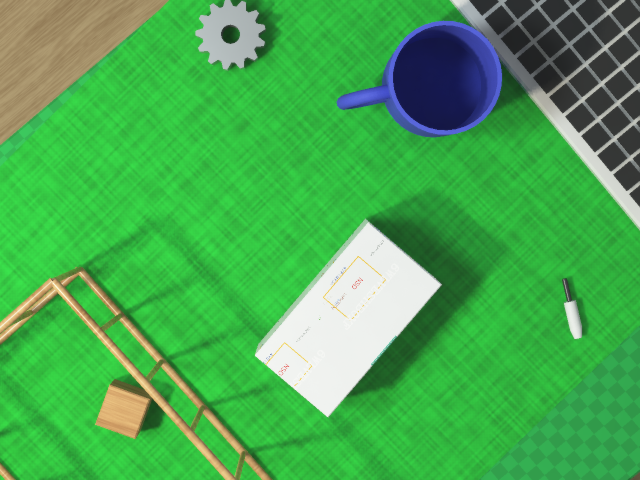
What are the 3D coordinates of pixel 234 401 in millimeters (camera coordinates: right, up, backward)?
(-66, -124, -1200)

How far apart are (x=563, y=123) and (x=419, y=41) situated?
0.12 m

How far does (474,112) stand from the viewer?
1.17 metres

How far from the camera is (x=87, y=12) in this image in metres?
1.91

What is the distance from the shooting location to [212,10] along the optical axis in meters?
1.17

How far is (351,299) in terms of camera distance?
1123 millimetres

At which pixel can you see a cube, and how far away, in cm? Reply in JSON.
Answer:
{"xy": [124, 409], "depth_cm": 116.7}

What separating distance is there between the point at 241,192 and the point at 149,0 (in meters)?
0.78

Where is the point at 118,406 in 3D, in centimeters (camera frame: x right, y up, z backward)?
(-15.1, -12.4, -116.7)

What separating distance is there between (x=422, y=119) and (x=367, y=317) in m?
0.17

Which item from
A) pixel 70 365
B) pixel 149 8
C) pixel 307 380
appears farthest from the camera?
pixel 149 8

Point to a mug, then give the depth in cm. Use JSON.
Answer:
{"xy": [436, 81], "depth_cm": 118.4}

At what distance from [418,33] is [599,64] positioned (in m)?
0.17

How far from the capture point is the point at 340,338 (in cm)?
112.4

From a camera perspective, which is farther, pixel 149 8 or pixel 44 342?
pixel 149 8

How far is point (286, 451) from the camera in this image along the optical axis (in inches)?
47.31

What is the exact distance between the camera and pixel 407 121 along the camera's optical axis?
1.09 meters

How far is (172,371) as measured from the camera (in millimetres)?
1192

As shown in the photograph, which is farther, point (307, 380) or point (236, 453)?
point (236, 453)
